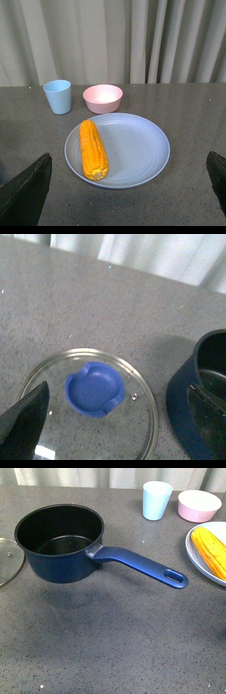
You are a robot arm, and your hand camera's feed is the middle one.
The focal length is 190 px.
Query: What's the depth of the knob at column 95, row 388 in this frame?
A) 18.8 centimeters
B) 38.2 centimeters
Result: A) 18.8 centimeters
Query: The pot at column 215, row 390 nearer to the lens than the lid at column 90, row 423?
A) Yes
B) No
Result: B) No
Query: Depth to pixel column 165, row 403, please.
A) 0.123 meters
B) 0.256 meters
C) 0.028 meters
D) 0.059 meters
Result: B) 0.256 meters
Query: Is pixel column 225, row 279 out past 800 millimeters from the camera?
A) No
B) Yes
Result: A) No
